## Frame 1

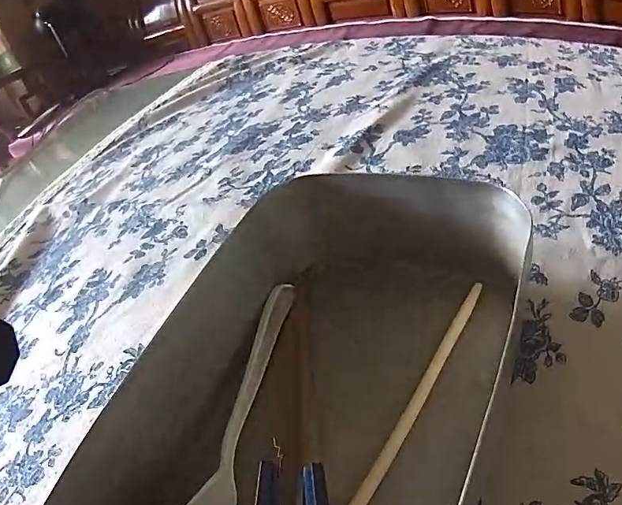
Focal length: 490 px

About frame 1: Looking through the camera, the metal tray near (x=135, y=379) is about 16.2 centimetres away.
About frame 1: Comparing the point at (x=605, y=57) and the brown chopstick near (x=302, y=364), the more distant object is the point at (x=605, y=57).
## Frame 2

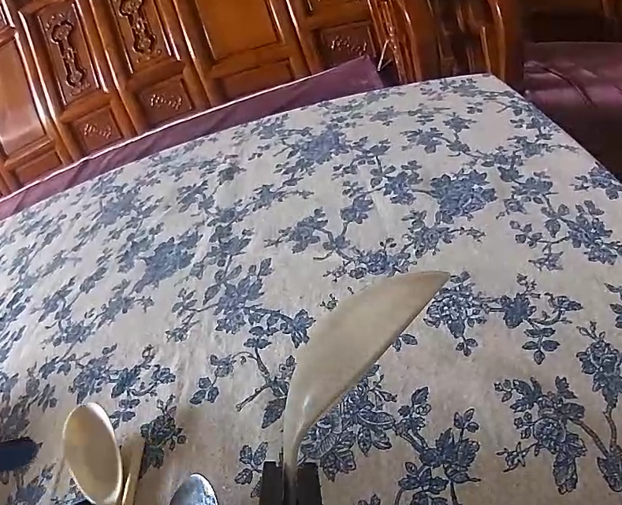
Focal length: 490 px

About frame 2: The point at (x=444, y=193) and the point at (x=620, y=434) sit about 22.1 centimetres from each other.
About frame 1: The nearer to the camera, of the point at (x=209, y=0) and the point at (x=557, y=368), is the point at (x=557, y=368).
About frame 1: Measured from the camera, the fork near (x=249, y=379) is 19.9 centimetres away.
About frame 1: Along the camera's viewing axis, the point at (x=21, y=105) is 144.3 centimetres out.
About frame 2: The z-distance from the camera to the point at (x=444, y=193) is 35.1 centimetres.
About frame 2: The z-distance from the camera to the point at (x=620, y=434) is 16.6 centimetres.
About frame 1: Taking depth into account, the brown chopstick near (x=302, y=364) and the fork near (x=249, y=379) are 2.6 centimetres apart.
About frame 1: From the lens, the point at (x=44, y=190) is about 53.4 centimetres away.
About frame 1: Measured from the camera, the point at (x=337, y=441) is 17.9 centimetres away.
